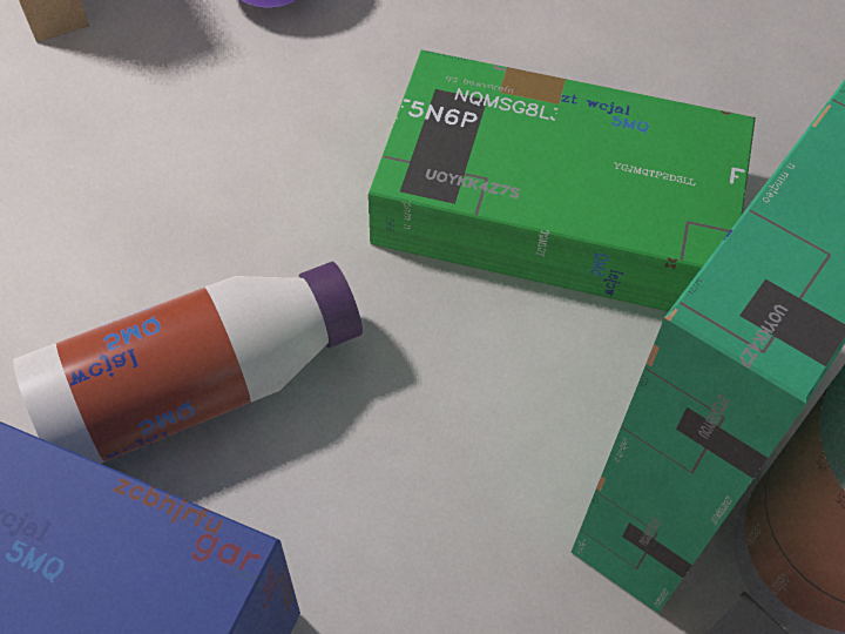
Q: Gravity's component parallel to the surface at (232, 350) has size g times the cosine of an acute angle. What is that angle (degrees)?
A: 53°
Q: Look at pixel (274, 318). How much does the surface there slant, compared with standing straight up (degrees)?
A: 58°
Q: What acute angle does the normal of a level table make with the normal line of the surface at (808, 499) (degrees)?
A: 90°
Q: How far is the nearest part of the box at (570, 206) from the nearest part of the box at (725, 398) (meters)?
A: 0.007 m
